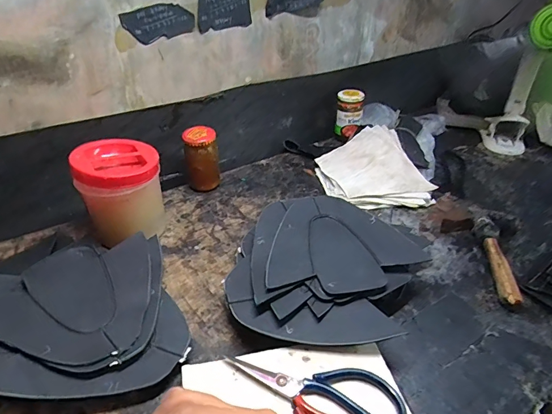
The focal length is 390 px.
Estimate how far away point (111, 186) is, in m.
0.555
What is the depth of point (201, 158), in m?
0.712
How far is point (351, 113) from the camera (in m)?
0.867
